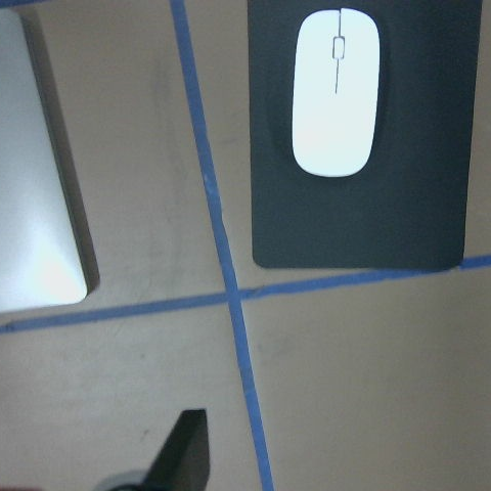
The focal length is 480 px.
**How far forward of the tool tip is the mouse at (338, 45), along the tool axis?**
7.5in.

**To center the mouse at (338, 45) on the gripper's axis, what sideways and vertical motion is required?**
0.2in right, then 7.0in up.

